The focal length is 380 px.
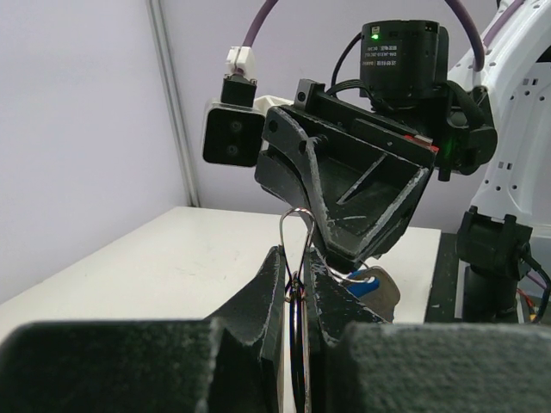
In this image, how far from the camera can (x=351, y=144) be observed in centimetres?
21.5

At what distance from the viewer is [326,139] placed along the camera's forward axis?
0.22 metres

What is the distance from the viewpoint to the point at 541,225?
71.9 cm

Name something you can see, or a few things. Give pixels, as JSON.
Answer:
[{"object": "blue key", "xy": [362, 278]}, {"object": "keyring", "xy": [296, 228]}]

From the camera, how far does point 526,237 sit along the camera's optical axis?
45.9 centimetres

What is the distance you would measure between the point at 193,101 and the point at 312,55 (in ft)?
1.12

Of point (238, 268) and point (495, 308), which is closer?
point (495, 308)

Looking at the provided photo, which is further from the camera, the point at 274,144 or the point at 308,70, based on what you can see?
the point at 308,70

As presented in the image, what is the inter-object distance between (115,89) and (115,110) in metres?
0.05

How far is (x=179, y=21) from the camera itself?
898mm

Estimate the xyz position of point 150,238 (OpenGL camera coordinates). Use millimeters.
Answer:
(-292, -76, -897)

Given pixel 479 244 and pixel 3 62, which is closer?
pixel 479 244

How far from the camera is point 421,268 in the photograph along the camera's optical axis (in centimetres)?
64.2

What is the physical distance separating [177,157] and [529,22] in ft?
2.84

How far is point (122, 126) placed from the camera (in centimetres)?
87.9

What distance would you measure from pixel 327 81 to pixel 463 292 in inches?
19.67

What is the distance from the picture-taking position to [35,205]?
734 mm

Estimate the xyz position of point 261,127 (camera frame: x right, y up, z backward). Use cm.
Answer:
(-1.0, 5.8, -27.6)
